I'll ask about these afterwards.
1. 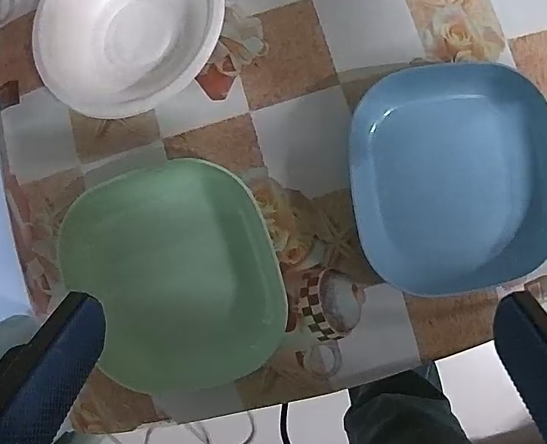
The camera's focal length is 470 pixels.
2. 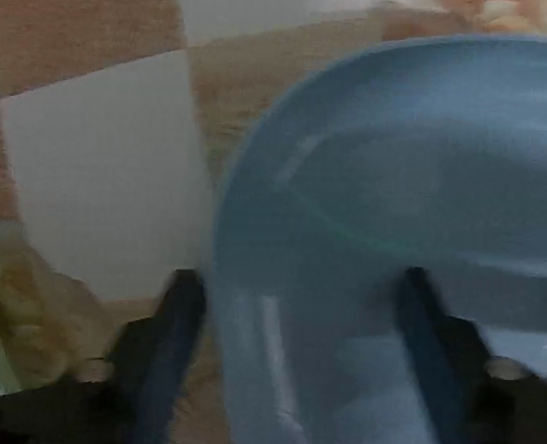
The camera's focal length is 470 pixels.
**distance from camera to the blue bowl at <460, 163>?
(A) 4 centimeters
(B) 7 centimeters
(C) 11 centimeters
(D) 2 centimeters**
C

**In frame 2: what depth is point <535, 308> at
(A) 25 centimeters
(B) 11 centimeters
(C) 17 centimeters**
B

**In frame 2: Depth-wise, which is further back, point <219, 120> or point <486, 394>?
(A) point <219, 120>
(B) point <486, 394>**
A

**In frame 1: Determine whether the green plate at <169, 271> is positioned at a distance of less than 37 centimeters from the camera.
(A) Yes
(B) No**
A

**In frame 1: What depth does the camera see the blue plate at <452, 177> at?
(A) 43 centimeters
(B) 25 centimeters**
B

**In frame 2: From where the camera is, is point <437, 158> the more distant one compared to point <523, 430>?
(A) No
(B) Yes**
B

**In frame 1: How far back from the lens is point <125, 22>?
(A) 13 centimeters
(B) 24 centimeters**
B

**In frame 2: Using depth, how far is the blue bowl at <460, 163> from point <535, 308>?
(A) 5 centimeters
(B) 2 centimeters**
A

